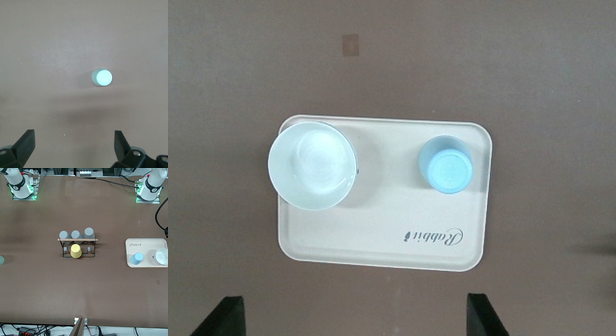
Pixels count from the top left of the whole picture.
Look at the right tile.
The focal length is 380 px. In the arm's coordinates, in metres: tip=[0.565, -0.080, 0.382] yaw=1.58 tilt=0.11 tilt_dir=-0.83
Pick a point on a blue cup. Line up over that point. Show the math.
Blue cup: pixel (446, 165)
Going straight down, the gripper lands at: (396, 159)
Gap right in the picture: about 0.063 m
Gap up in the picture: about 0.006 m
Picture right, in the arm's axes = (cos(yaw), sin(yaw)) = (cos(1.58), sin(1.58)) = (-0.009, 1.000)
Picture up, in the arm's axes = (-sin(yaw), cos(yaw)) = (-1.000, -0.009)
Move = gap right * picture right + gap up * picture up = 0.063 * (-0.009, 1.000) + 0.006 * (-1.000, -0.009) = (-0.007, 0.063) m
Goal = tip + move = (0.565, -0.080) + (-0.007, 0.063) = (0.558, -0.017) m
Distance to move = sqrt((-0.007)^2 + 0.063^2) = 0.063 m
Lined up already (within 0.02 m)? 0.063 >= 0.02, so no
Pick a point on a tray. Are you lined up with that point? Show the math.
Tray: pixel (359, 248)
Going straight down, the gripper lands at: (396, 159)
Gap right in the picture: about -0.057 m
Gap up in the picture: about -0.136 m
Picture right, in the arm's axes = (cos(yaw), sin(yaw)) = (cos(1.58), sin(1.58)) = (-0.009, 1.000)
Picture up, in the arm's axes = (-sin(yaw), cos(yaw)) = (-1.000, -0.009)
Move = gap right * picture right + gap up * picture up = -0.057 * (-0.009, 1.000) + (-0.136) * (-1.000, -0.009) = (0.137, -0.056) m
Goal = tip + move = (0.565, -0.080) + (0.137, -0.056) = (0.702, -0.136) m
Distance to move = sqrt(0.137^2 + (-0.056)^2) = 0.148 m
Lined up (within 0.02 m)? 0.148 >= 0.02, so no
